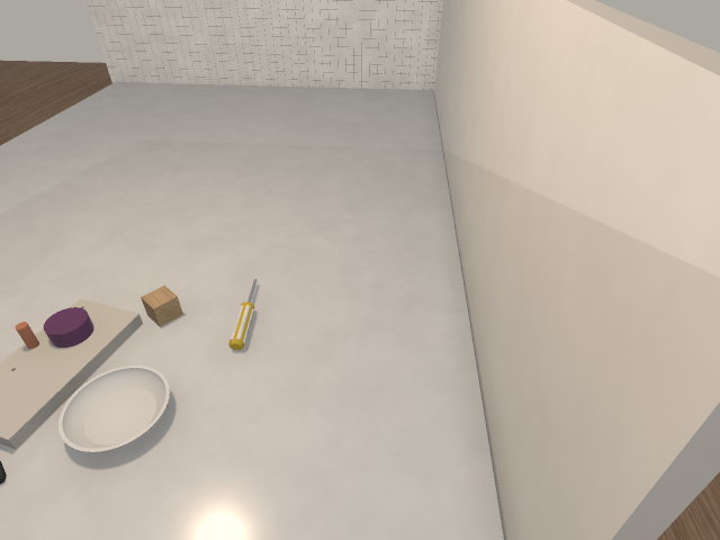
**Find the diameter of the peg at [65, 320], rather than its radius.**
1.9 inches

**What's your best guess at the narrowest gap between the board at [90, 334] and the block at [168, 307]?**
0.4 inches

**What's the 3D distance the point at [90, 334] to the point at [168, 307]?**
3.7 inches

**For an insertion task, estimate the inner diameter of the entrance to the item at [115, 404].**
4.0 inches

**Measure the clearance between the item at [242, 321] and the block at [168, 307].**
3.1 inches

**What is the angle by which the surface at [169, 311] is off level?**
90 degrees

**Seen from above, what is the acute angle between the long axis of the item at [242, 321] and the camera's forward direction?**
0 degrees

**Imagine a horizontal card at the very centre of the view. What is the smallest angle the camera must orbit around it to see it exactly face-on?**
52 degrees

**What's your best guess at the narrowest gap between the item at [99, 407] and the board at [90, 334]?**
0.8 inches

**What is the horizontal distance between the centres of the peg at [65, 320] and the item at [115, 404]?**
5.8 inches

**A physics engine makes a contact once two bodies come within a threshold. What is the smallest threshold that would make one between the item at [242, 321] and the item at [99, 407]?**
3.2 inches

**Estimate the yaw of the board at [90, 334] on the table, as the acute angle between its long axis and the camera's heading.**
18 degrees

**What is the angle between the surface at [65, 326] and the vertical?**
89 degrees

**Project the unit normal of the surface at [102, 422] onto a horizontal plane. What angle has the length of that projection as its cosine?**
90 degrees

